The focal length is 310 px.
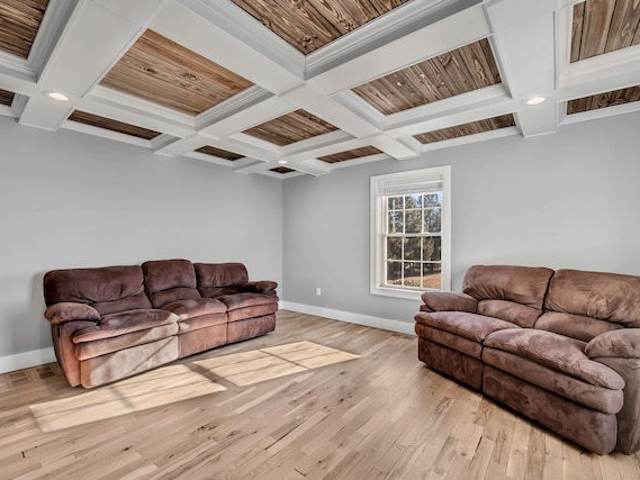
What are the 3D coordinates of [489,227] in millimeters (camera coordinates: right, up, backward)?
(2004, 146, -3773)

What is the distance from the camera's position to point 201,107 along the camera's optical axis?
301cm

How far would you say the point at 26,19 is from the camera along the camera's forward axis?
72.8 inches

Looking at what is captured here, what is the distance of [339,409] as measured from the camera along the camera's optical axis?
2.40 m

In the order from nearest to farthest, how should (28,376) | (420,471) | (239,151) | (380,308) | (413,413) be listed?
(420,471) → (413,413) → (28,376) → (239,151) → (380,308)

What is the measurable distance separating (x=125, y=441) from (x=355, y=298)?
137 inches

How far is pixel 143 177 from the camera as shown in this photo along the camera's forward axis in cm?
399

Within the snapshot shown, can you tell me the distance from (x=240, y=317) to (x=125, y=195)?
2.09m

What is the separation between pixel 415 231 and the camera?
4471 millimetres

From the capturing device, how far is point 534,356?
2.25 meters

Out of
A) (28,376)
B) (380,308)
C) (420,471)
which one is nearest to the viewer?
(420,471)

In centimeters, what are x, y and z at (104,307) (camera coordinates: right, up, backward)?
(-232, -72, -328)

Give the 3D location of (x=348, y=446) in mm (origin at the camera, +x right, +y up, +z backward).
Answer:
(174, -1301, -1976)

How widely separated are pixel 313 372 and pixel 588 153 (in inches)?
138

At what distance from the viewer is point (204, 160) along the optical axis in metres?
4.67

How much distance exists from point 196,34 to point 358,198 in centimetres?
349

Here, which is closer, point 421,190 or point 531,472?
point 531,472

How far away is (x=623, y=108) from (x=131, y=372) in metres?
5.22

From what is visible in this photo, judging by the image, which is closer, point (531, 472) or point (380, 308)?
point (531, 472)

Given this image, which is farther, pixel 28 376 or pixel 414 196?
pixel 414 196

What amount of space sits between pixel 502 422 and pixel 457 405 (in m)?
0.31

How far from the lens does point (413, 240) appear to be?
4498 millimetres

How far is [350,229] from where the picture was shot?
16.5 ft
